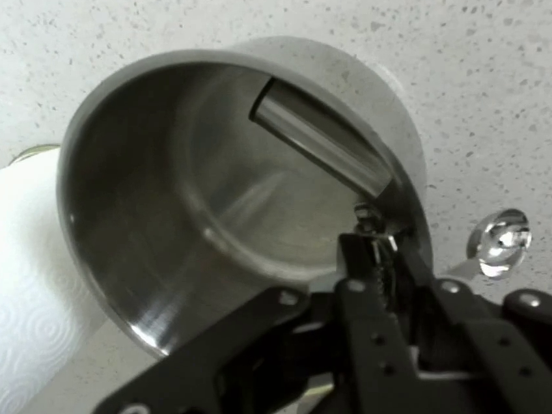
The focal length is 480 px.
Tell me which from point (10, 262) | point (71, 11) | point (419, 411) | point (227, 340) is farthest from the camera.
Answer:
point (71, 11)

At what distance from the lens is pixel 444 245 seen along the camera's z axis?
286 millimetres

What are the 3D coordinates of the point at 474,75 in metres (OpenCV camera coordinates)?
(0.100, -0.066, 0.241)

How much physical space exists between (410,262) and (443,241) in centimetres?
15.3

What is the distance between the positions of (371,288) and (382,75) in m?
0.160

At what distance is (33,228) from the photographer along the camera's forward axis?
27.3 cm

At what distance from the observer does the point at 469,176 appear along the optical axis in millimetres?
263

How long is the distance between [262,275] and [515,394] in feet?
0.724

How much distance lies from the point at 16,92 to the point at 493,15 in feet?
1.000

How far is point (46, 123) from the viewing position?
343 mm

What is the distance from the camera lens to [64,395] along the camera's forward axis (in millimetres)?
490

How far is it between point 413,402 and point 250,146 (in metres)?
0.224

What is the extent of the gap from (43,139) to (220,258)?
0.546ft

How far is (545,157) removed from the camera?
0.809 feet

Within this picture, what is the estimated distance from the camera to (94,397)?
476 mm

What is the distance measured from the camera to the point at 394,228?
0.180 meters

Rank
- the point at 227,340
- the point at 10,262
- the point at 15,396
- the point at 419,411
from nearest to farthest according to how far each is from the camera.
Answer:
the point at 419,411 → the point at 227,340 → the point at 15,396 → the point at 10,262

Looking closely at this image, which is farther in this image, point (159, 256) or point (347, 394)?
point (159, 256)

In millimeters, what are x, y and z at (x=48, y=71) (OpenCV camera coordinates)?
(-150, -89, 322)

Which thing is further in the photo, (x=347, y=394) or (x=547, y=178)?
(x=547, y=178)

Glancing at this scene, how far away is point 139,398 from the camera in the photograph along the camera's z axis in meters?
0.087

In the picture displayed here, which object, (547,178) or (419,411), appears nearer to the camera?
(419,411)

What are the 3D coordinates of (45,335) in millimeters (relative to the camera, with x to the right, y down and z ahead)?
(-120, 67, 250)
